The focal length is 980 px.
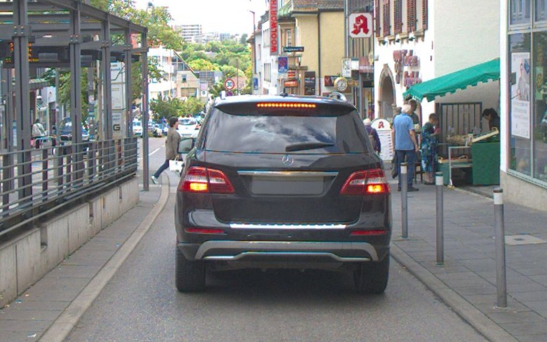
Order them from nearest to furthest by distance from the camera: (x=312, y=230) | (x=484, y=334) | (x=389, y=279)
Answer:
(x=484, y=334), (x=312, y=230), (x=389, y=279)

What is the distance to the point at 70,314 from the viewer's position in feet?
25.2

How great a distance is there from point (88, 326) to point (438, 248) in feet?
17.9

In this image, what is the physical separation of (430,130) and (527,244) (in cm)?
1068

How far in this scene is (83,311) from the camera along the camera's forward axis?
786cm

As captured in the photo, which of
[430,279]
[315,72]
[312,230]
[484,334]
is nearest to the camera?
[484,334]

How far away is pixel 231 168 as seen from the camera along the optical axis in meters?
8.08

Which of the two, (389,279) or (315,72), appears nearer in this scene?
(389,279)

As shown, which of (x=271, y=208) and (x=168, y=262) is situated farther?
(x=168, y=262)

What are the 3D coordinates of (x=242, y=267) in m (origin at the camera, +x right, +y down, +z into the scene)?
(-0.26, 0.78, 8.33)

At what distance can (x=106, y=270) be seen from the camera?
33.0 ft

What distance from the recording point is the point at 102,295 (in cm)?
862

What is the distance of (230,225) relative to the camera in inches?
312

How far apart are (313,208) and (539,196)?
8.72 meters

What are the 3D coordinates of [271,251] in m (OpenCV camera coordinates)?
(-0.02, 0.62, 7.94)

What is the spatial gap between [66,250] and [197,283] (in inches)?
92.2

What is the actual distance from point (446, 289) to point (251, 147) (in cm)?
234

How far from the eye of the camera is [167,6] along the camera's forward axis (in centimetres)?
2683

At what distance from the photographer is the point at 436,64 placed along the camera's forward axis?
76.6ft

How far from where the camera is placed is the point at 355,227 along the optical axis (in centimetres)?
796

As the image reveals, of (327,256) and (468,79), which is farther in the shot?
(468,79)

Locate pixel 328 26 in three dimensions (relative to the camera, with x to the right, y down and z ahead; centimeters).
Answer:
(332, -827, 5876)

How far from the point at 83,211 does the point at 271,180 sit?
423cm
